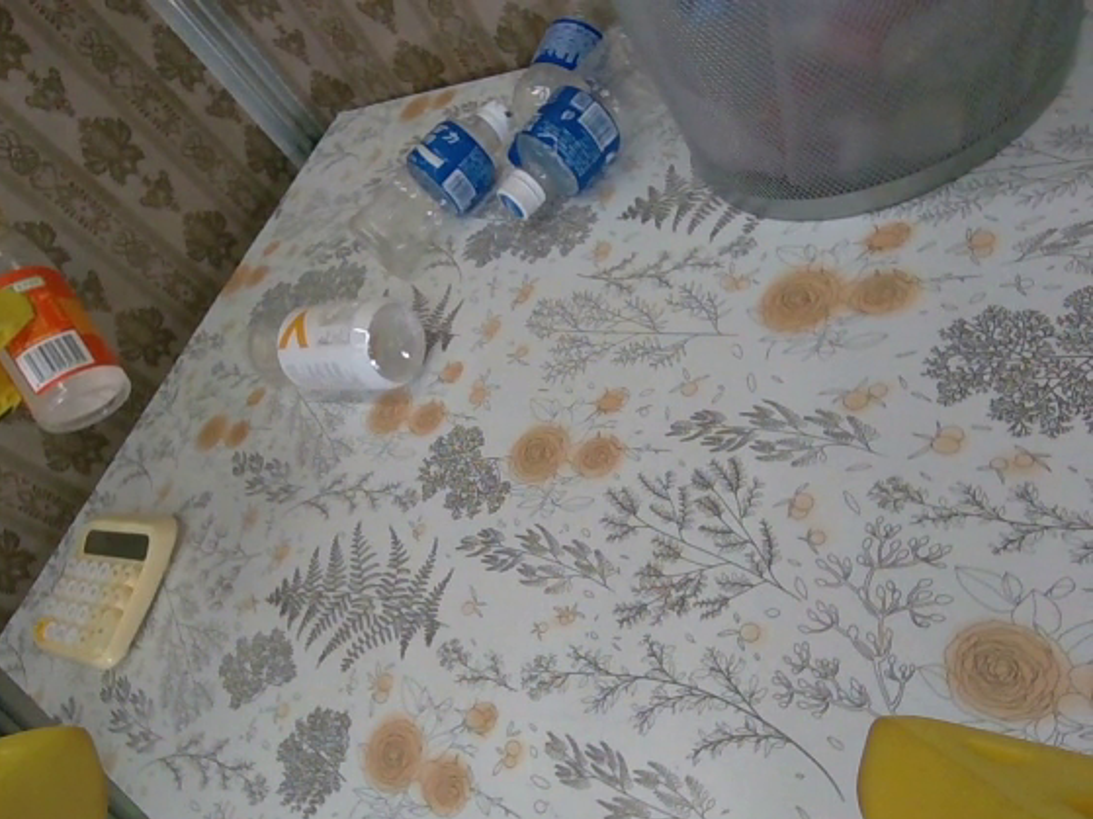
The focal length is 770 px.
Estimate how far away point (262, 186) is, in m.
0.937
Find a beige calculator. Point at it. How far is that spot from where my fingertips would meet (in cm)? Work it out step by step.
Where the fingertips would meet: pixel (482, 759), depth ≈ 9.3 cm
Beige calculator: pixel (106, 585), depth ≈ 62.3 cm
Forward = object depth - fingertip depth = 62.3 - 9.3 = 53.0 cm
Right of the fingertips ≈ -30.2 cm
Down from the fingertips ≈ 6.0 cm
Straight-line distance = sqrt(forward^2 + right^2 + down^2) = sqrt(53.0^2 + (-30.2)^2 + 6.0^2) = 61.3 cm
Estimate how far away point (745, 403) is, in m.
0.412
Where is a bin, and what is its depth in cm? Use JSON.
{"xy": [861, 118], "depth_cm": 38.0}
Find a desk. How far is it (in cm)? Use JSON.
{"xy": [663, 585], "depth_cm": 38.5}
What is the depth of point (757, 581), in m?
0.360
